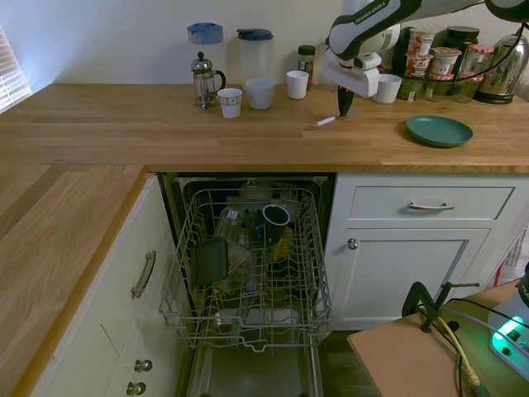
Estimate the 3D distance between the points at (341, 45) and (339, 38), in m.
0.016
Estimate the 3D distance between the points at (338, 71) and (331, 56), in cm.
5.0
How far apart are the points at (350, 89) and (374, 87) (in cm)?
7.4
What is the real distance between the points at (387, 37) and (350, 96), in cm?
23.2
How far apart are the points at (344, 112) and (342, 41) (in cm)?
30.7
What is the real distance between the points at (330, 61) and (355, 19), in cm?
27.9
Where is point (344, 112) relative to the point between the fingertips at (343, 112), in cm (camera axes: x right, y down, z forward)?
-0.1, 0.4, -1.4
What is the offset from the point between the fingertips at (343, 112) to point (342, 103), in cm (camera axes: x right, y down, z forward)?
-0.9, -2.2, -2.6
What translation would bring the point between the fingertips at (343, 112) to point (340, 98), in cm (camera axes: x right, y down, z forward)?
-1.8, -3.8, -3.1
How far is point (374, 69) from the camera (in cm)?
89.1
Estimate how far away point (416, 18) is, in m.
0.638
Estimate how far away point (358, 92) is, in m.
0.940
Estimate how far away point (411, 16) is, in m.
0.632
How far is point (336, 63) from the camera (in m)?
0.967
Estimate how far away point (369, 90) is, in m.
0.906
